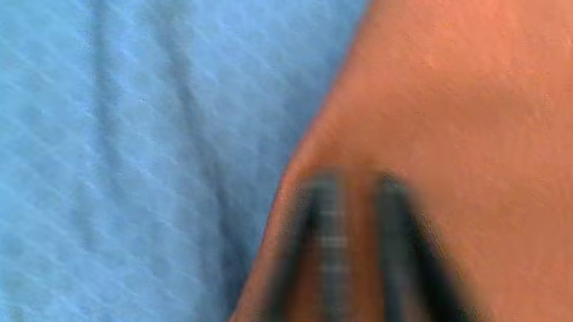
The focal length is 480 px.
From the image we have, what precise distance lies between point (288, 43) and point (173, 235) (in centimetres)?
7.0

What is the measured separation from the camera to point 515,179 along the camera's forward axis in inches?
5.42

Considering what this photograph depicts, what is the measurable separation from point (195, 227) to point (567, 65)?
0.409 ft

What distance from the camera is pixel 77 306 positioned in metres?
0.136

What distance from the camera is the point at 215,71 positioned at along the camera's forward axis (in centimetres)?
14.9

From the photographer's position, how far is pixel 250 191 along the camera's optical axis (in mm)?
147

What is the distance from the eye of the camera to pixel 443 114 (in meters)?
0.138

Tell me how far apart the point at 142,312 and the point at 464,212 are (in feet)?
0.320

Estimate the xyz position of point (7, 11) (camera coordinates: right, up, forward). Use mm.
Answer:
(-74, 40, 135)

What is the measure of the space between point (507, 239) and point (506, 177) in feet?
0.061

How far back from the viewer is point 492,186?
0.449 ft

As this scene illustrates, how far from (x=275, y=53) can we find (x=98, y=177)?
0.065 m

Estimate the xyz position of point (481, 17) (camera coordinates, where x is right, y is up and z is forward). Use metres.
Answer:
(0.059, 0.043, 0.146)

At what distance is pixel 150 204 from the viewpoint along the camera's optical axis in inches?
5.55

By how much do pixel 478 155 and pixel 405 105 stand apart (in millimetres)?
26

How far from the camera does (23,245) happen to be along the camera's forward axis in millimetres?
134

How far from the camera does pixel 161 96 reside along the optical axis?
0.472 feet

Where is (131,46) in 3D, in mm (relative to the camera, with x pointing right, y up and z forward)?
(-44, 33, 143)
